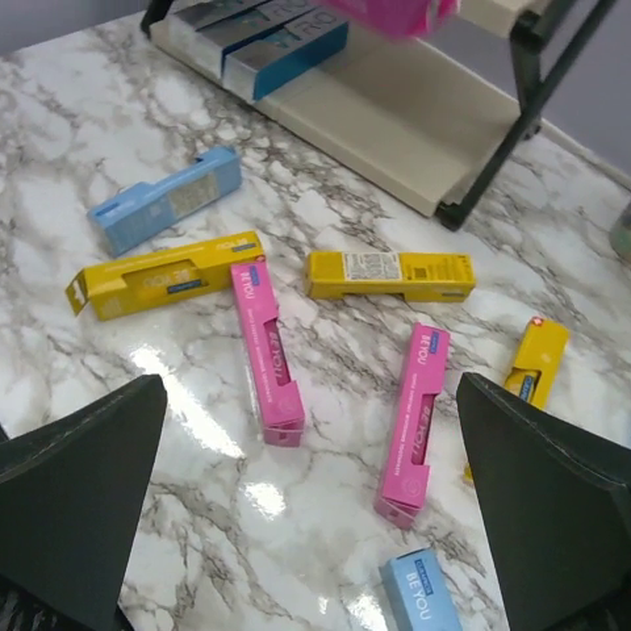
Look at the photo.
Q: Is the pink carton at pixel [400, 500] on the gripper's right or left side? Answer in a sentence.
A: I'm going with right.
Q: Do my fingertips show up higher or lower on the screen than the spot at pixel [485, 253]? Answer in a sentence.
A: In the photo, the fingertips appear lower than the spot at pixel [485, 253].
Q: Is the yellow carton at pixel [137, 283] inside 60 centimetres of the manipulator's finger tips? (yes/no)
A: Yes
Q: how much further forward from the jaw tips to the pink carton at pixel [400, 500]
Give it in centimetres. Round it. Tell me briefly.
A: Looks like 6 centimetres.
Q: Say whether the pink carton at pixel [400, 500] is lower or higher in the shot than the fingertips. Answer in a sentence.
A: The pink carton at pixel [400, 500] is lower in the shot.
